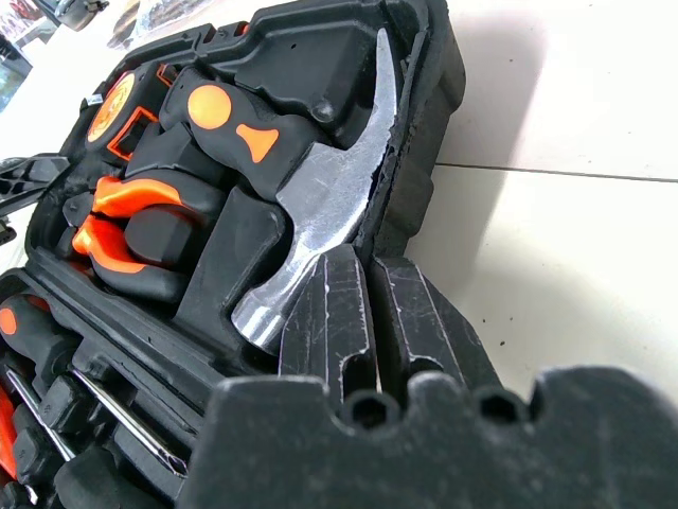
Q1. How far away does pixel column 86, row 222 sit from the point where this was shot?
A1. 0.200 metres

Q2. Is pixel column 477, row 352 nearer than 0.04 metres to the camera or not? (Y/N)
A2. N

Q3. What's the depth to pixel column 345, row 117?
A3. 0.136 metres

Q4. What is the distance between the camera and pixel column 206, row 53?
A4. 0.189 metres

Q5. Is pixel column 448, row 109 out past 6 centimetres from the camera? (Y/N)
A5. Y

